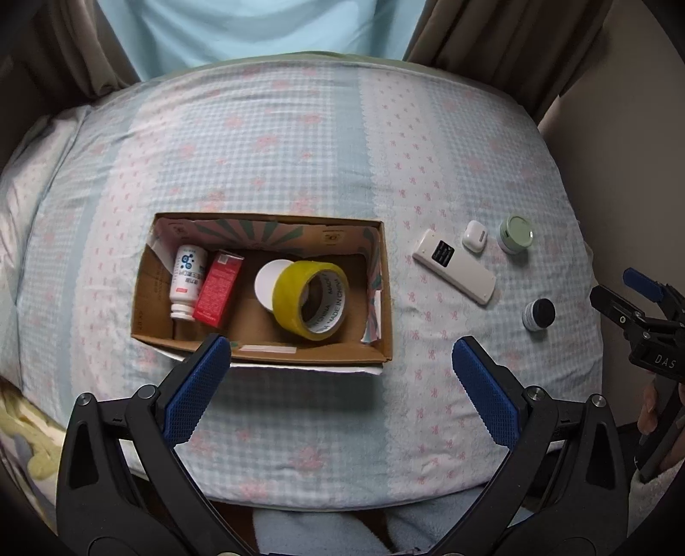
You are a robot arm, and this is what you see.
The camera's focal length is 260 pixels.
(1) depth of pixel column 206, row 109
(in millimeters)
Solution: Approx. 527 mm.
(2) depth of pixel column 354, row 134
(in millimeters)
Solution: Approx. 460 mm.
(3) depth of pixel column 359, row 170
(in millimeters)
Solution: Approx. 432 mm.
